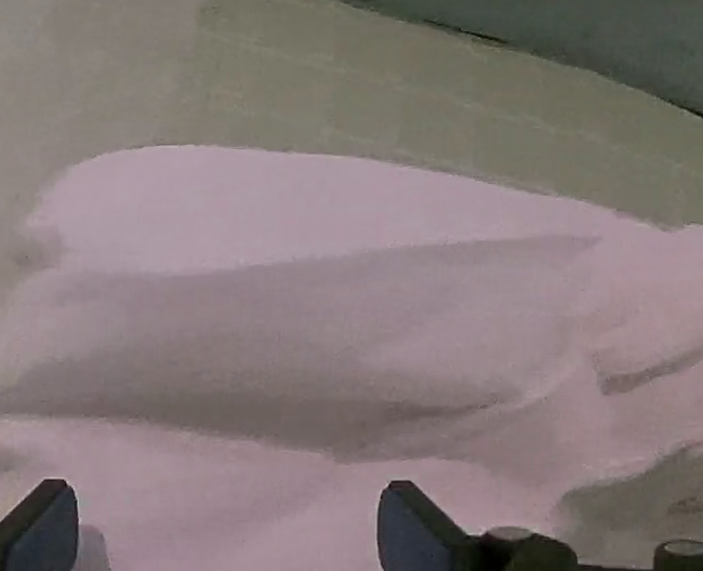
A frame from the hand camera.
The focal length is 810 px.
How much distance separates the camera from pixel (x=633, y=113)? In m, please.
About 0.406 m.
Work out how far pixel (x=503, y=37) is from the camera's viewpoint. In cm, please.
Looks like 42.1 cm.
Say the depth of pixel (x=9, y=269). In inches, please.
9.1 in or so.
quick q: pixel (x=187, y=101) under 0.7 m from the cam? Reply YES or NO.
YES
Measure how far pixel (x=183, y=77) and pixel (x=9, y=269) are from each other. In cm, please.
I'd say 11.4 cm.
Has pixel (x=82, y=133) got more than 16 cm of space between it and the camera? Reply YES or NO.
YES
